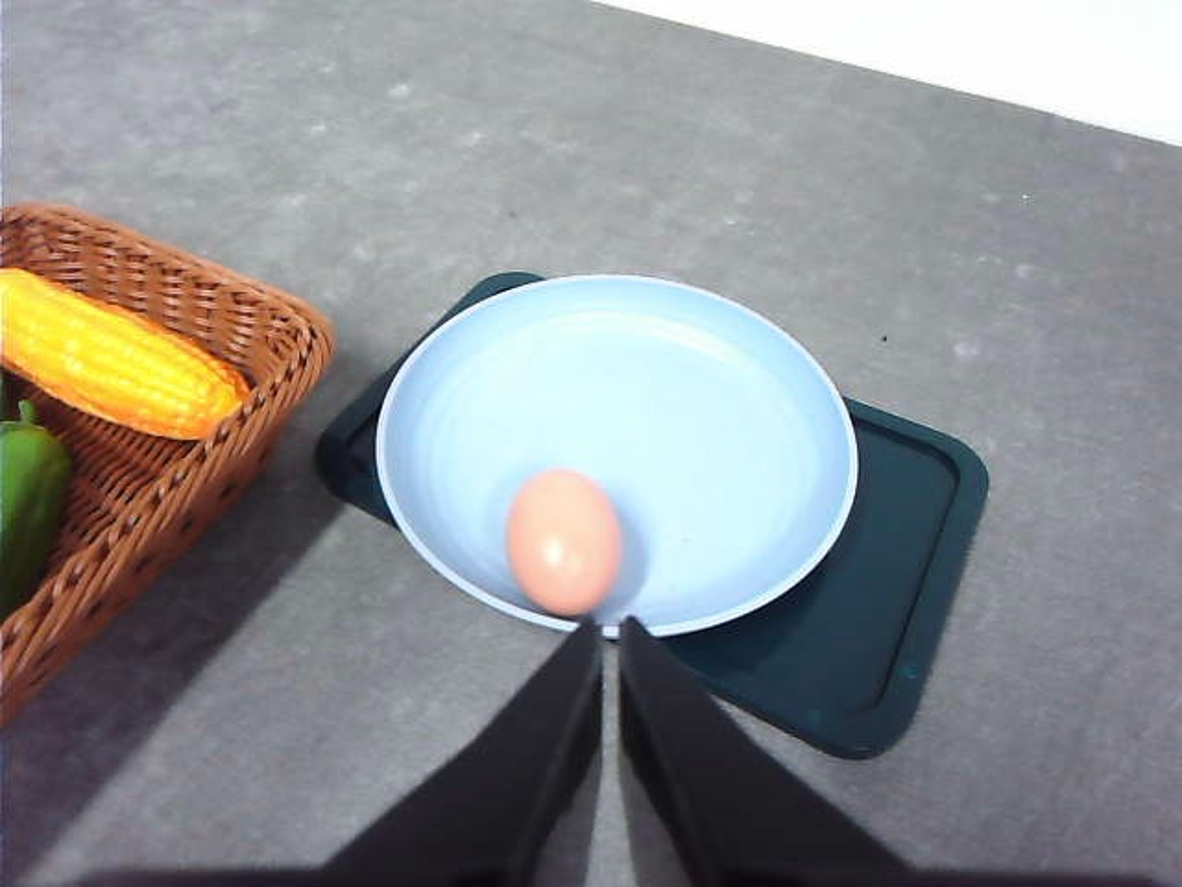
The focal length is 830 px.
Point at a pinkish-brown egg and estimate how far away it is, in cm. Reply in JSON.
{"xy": [564, 540], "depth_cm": 29.7}
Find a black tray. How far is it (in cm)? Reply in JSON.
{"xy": [887, 610], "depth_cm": 33.1}
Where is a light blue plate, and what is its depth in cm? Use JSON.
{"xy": [739, 407], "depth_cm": 38.8}
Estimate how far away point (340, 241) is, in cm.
47.8
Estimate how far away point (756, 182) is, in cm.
53.2
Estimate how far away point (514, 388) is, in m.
0.392
